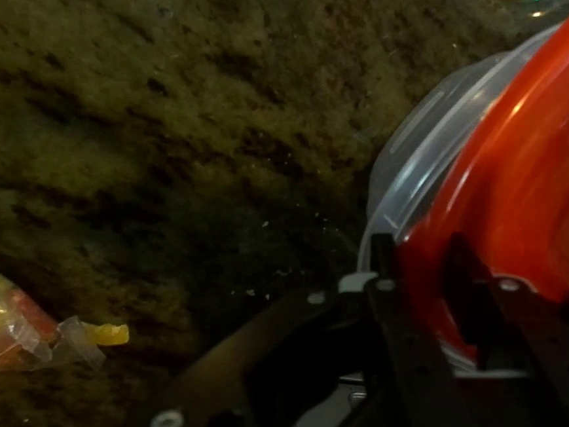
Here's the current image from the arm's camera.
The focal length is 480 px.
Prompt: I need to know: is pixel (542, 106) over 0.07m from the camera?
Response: Yep

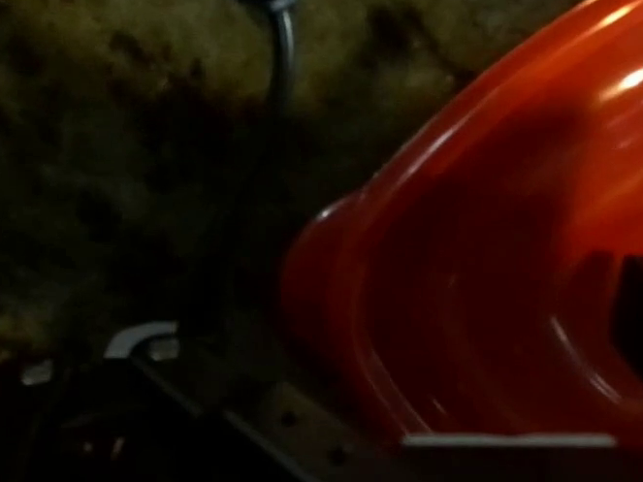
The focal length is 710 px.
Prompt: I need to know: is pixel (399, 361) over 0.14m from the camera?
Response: Yep

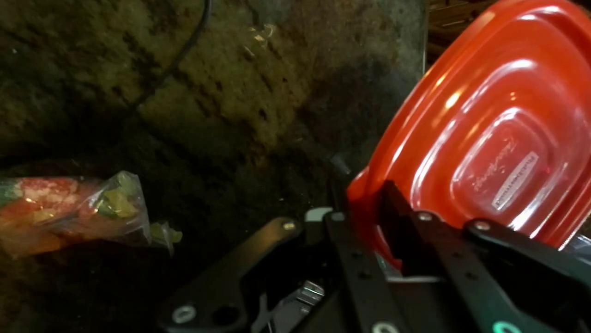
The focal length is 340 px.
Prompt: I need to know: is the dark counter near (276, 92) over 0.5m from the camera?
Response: Nope

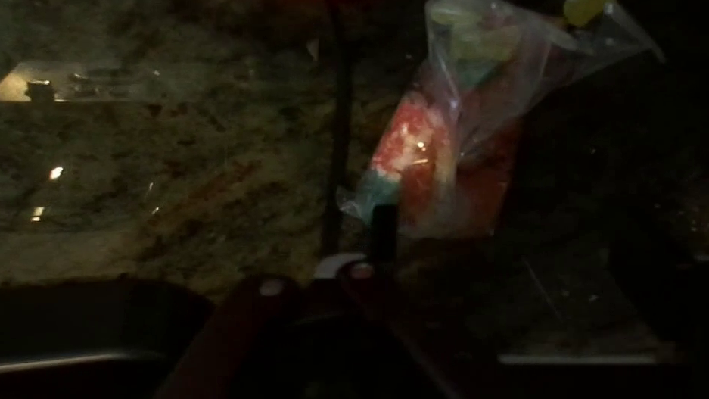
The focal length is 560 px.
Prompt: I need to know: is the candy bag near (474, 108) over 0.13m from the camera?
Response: Yep

